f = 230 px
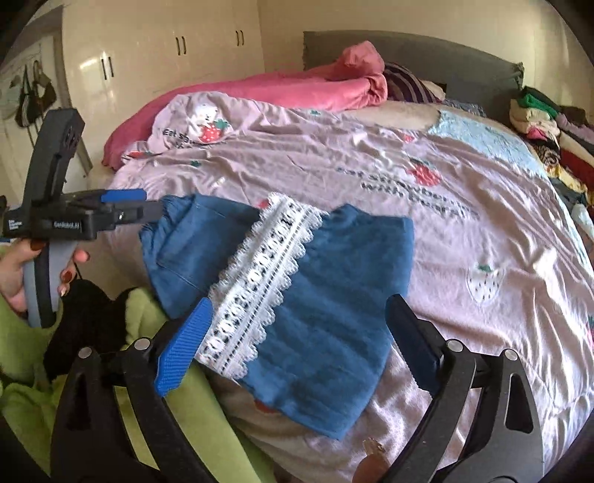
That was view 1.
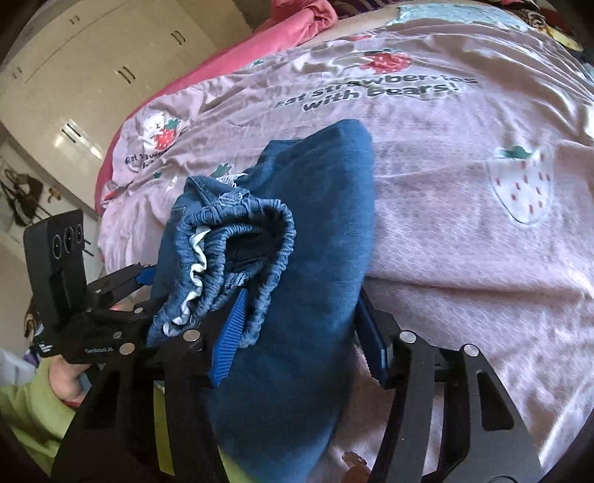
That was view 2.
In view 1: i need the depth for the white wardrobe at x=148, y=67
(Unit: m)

roughly 1.333 m

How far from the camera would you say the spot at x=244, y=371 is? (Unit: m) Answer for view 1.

roughly 0.166 m

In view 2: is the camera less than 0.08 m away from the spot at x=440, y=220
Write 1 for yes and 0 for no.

0

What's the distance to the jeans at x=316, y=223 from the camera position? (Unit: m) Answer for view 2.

roughly 0.120 m

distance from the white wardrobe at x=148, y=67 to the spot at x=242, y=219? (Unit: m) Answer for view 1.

roughly 2.274 m

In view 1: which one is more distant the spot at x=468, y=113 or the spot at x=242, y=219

the spot at x=468, y=113

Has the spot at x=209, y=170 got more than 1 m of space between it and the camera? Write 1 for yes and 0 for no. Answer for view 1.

0

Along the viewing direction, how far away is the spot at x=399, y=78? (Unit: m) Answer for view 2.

roughly 0.197 m

